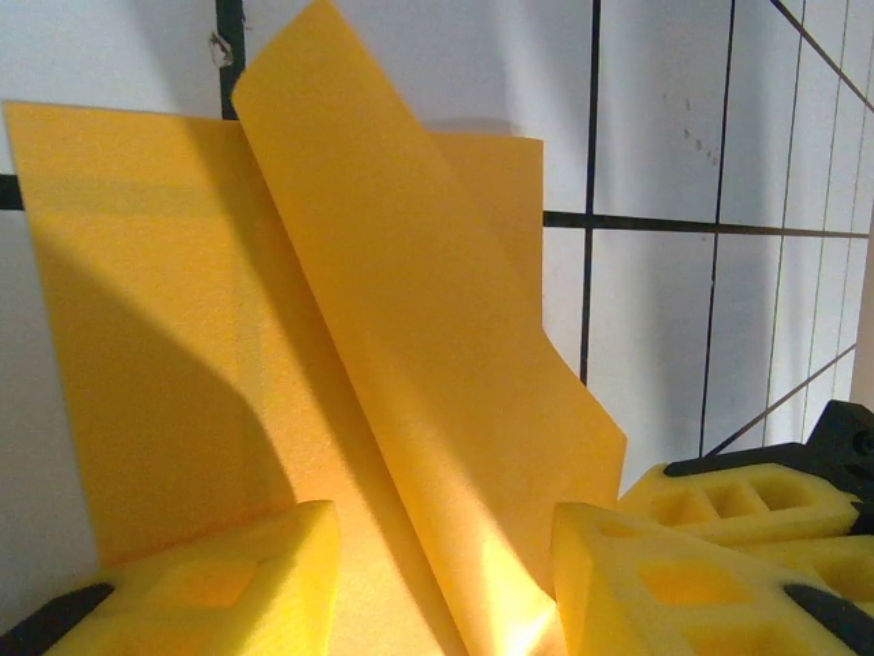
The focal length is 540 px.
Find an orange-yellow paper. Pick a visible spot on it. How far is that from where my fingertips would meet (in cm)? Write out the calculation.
Where the fingertips would meet: pixel (442, 527), depth ≈ 9.4 cm
Orange-yellow paper: pixel (208, 386), depth ≈ 7.9 cm
Forward = object depth - fingertip depth = 7.9 - 9.4 = -1.5 cm
Right of the fingertips ≈ -3.5 cm
Down from the fingertips ≈ -2.6 cm
Total distance = √(forward² + right² + down²) = √((-1.5)² + (-3.5)² + (-2.6)²) = 4.6 cm
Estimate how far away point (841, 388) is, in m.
0.468
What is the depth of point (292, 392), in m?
0.090
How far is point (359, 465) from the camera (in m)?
0.101
